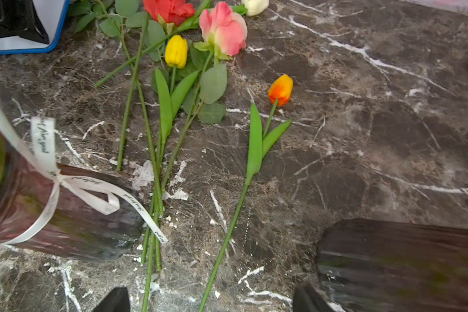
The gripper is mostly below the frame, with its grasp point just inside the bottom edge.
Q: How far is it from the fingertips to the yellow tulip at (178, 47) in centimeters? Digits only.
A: 35.7
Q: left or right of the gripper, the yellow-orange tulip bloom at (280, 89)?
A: right
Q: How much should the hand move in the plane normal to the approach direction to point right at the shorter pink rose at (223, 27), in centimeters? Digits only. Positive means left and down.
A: -2.3, -11.5
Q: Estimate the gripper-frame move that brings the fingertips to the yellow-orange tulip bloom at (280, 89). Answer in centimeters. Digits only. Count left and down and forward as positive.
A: -10.5, -3.7, 28.7
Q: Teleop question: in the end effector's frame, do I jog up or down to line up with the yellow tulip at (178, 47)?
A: up
